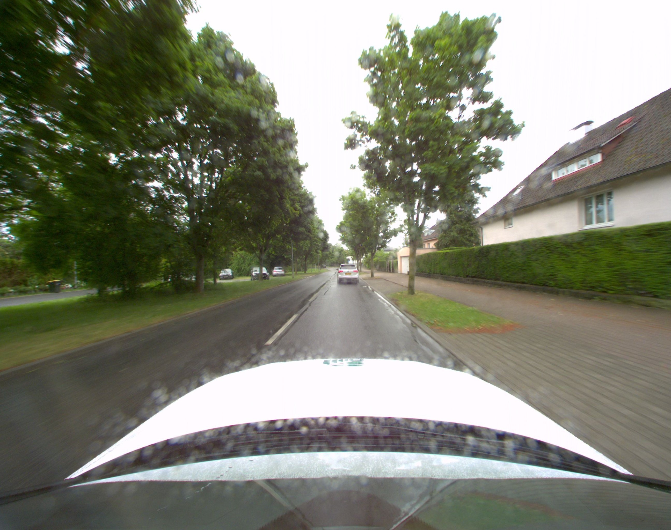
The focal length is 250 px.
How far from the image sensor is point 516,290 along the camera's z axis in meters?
10.4

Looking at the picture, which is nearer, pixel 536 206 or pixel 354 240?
pixel 536 206

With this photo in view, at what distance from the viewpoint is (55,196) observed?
280 inches

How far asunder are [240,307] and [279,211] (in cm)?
521

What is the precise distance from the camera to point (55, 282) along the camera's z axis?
74.7 ft

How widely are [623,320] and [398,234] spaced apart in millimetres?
19833

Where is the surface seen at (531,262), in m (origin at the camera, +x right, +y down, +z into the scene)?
(7.56, -0.03, 9.90)

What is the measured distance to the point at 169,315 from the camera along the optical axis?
7410 millimetres

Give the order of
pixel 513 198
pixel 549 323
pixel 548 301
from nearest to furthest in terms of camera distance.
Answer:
pixel 549 323 → pixel 548 301 → pixel 513 198

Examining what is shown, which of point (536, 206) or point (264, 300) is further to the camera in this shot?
point (536, 206)

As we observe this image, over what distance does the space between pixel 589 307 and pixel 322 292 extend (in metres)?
10.6

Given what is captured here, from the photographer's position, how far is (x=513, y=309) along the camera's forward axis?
683cm

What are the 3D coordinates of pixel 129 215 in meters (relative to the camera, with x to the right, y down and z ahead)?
(-7.97, -1.79, 9.51)

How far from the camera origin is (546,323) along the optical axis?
17.3ft

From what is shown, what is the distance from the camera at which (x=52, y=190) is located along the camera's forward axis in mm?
7084

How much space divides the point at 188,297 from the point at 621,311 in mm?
15335

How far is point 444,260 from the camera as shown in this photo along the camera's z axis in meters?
18.6

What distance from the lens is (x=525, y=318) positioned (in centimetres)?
584

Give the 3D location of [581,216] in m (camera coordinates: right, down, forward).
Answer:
(13.39, -2.57, 13.93)

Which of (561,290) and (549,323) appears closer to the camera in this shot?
(549,323)

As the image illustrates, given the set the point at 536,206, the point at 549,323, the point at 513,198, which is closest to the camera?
the point at 549,323

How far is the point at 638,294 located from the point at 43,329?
50.4 feet

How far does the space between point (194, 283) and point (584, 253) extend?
60.2ft
